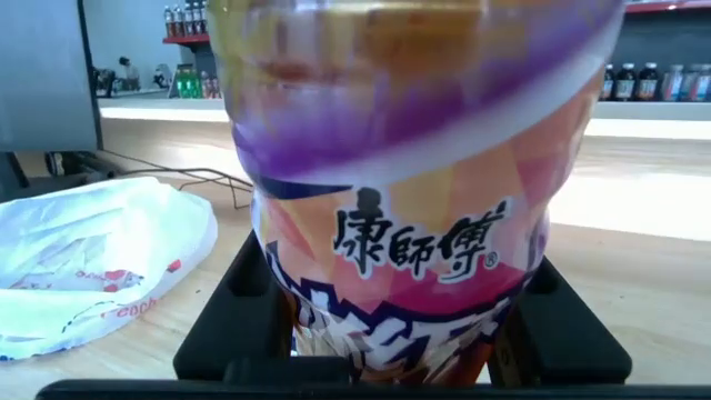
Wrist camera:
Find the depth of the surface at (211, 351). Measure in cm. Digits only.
6.8
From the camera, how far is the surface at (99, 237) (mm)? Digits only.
531
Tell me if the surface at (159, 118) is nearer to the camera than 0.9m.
yes
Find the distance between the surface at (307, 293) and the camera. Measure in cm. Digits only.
7.4
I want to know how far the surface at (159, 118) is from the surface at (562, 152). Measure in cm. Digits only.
71.7
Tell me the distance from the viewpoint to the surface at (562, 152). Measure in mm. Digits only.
62
